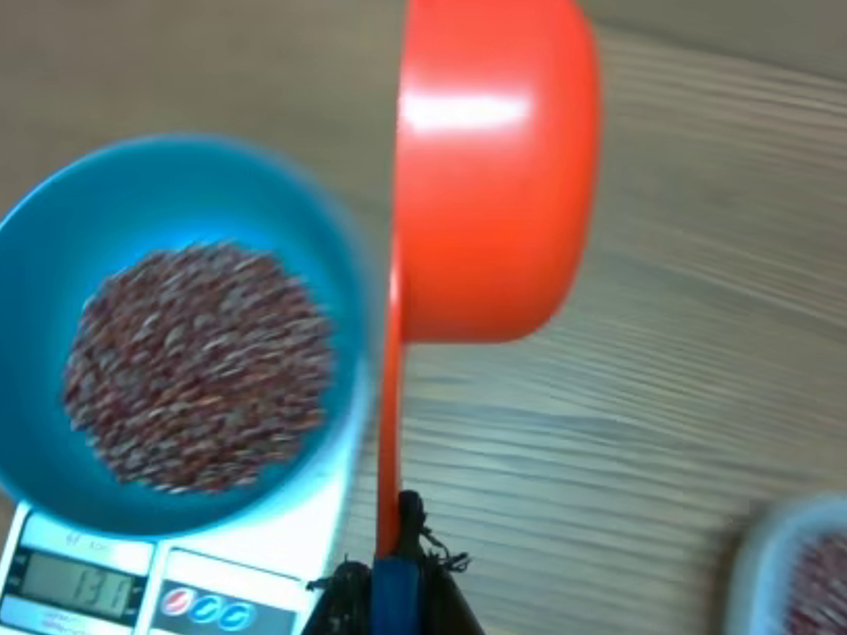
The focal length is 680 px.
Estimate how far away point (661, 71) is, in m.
0.419
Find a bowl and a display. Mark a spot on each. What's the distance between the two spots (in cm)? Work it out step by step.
Bowl: pixel (165, 191), depth ≈ 30.8 cm
Display: pixel (65, 582), depth ≈ 32.0 cm
Offset in the image plane ≈ 19.1 cm
Depth offset = 32.0 - 30.8 = 1.2 cm
Distance = √(offset in the image plane² + depth offset²) = √(19.1² + 1.2²) = 19.1 cm
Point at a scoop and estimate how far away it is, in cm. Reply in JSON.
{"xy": [497, 77], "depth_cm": 9.5}
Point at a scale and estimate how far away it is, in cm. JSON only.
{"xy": [179, 613], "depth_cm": 31.6}
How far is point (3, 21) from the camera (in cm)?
42.5
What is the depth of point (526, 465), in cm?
35.4
